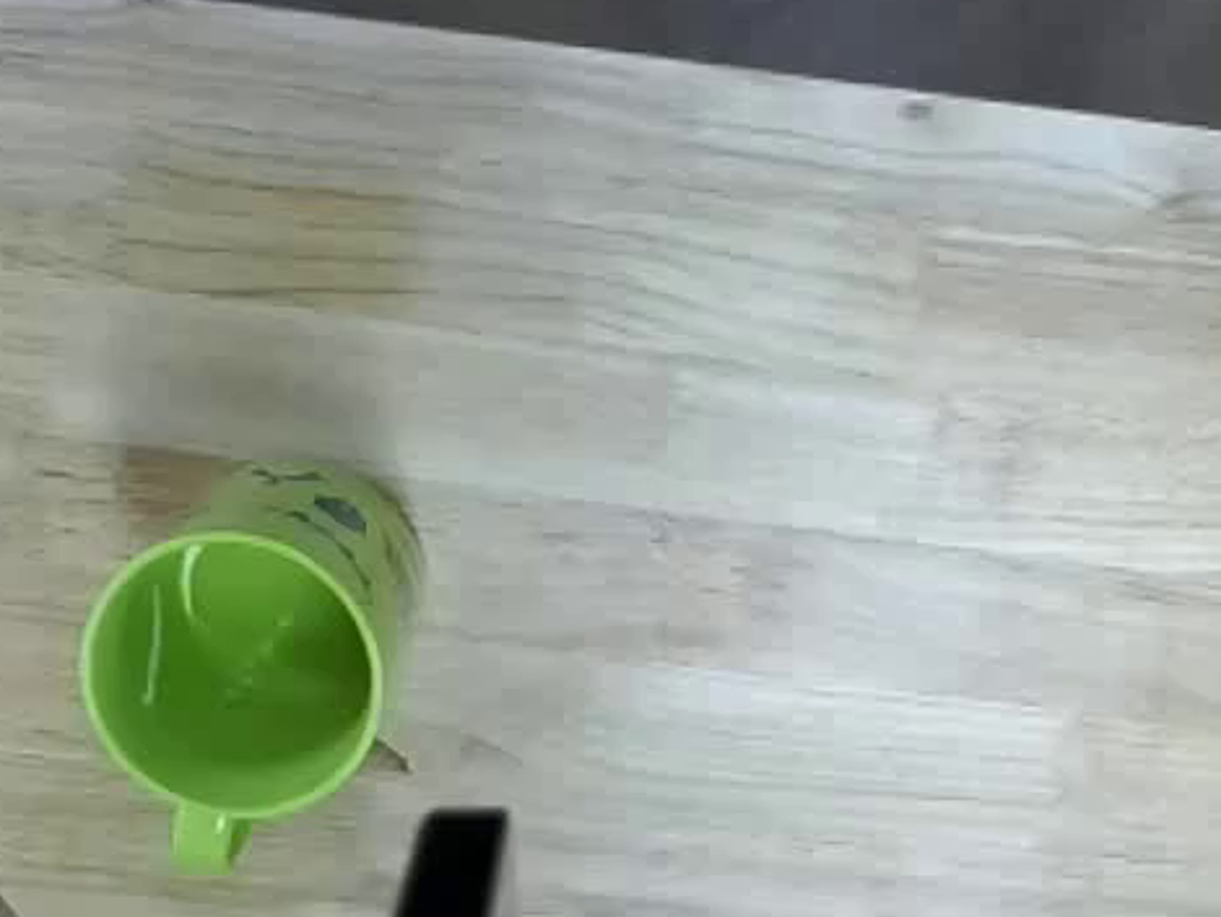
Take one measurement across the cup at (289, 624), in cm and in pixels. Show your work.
True size ≈ 11.3 cm
Edge pixels: (127, 770), (406, 521)
Size in the image = √((406 - 127)² + (770 - 521)²) = 374 px
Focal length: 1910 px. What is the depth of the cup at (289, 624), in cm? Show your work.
Distance = focal length · true size / size in the image = 1910 · 11.3 / 374 = 57.7 cm
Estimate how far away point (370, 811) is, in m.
0.651
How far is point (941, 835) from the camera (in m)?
0.652
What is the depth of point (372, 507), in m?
0.594
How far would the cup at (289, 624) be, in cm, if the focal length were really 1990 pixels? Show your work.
Distance = focal length · true size / size in the image = 1990 · 11.3 / 374 = 60.1 cm
